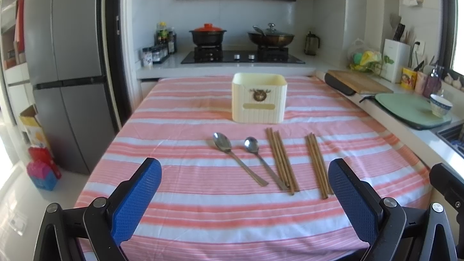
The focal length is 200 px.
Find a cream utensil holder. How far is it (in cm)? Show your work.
Position in the image: (259, 95)
Opposite edges: (232, 97), (285, 99)
Size in pixels = √((285 - 232)² + (99 - 97)²) = 53 px
Real size ≈ 15.8 cm
Distance from the camera = focal length × real size / size in pixels = 200 × 15.8 / 53 = 59.6 cm
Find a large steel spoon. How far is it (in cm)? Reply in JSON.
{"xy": [222, 142], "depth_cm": 48.6}
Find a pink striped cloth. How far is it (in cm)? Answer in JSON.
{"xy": [209, 221], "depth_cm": 28.7}
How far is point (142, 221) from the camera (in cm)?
26.4
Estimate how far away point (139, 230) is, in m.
0.25
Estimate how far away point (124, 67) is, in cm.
88.9
